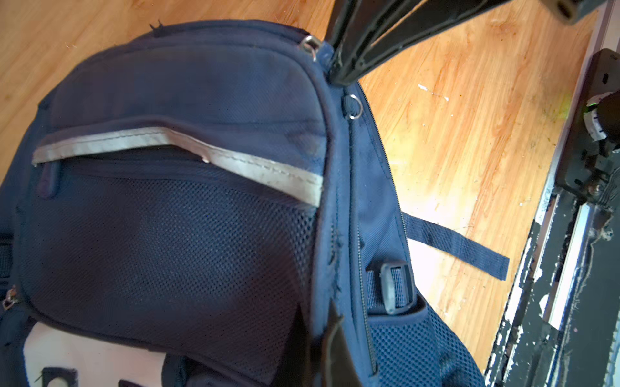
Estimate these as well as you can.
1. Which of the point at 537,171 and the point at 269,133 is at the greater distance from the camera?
The point at 537,171.
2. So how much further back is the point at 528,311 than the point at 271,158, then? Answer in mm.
163 millimetres.
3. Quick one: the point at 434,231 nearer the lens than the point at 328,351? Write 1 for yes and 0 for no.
0
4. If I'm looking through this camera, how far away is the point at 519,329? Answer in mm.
242 millimetres.
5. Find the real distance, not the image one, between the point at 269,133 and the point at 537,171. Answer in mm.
348 millimetres.
